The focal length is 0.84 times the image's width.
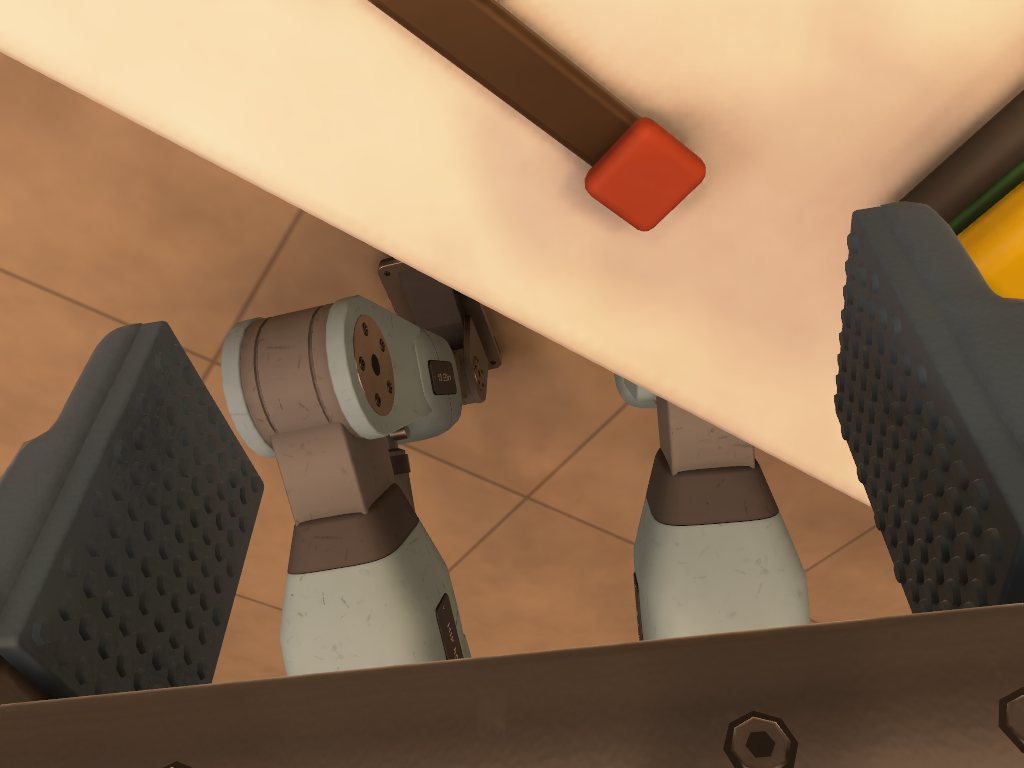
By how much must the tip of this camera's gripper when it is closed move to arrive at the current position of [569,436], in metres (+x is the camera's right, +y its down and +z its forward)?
(0.098, 0.092, 1.353)

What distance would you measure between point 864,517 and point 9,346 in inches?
59.24

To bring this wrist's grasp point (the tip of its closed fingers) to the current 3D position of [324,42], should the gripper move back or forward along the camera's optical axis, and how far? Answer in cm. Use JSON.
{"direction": "forward", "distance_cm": 11.1}

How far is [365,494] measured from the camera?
76.5 centimetres

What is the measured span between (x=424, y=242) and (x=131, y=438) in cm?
18.5

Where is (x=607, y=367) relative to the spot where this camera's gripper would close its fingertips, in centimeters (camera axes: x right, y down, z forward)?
(3.6, -0.4, 20.1)

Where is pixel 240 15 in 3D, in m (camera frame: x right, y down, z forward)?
(-0.074, -0.101, 0.237)

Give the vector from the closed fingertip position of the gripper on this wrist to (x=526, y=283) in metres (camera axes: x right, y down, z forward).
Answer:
(0.004, -0.032, 0.168)

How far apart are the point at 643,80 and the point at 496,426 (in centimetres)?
123.0

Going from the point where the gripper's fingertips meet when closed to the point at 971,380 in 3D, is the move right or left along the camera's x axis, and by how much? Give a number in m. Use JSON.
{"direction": "right", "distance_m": 0.046}

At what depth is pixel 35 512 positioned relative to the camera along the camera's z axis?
0.324 feet

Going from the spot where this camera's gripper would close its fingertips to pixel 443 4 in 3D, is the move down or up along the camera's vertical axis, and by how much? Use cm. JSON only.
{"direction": "up", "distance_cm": 9.7}

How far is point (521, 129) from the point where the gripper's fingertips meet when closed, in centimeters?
14.8

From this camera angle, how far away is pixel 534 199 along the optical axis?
277mm

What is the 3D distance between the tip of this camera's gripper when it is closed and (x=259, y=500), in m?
0.051

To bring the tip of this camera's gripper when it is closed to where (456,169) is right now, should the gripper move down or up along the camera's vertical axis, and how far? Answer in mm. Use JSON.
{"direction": "up", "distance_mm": 64}

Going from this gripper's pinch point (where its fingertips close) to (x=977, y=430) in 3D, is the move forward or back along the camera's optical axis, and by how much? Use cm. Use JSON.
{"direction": "back", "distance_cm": 4.8}

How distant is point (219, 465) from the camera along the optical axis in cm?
13.4

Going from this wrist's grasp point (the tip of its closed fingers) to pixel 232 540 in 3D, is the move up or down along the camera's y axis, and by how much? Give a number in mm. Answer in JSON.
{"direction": "down", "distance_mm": 27}

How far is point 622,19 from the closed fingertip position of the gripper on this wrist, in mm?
147
